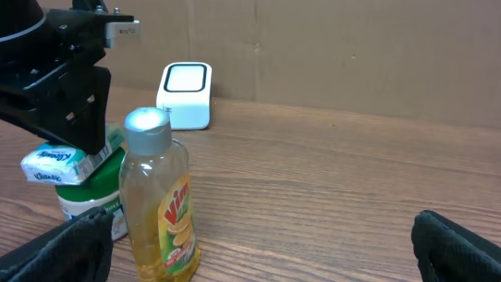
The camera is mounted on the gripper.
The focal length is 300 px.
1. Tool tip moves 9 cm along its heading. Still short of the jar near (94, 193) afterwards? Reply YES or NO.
YES
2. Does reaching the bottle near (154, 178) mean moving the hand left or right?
left
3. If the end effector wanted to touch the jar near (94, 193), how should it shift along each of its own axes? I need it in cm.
left: 16.1 cm, then down: 10.8 cm, then forward: 14.4 cm
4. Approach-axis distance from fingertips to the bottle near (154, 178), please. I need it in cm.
10.4 cm
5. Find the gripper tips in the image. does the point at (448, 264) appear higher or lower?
lower
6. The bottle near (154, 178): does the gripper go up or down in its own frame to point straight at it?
down
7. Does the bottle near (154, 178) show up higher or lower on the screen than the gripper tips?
higher
